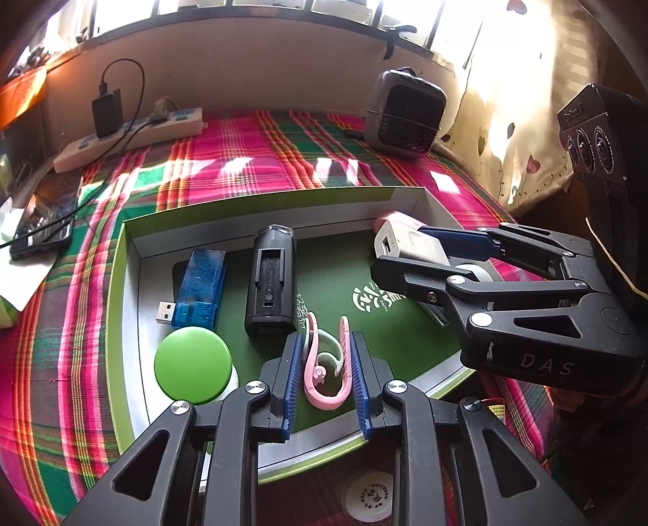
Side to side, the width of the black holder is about 25 mm.
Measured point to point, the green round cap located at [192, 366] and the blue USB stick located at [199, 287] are 52 mm apart.
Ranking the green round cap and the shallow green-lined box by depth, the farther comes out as the shallow green-lined box.
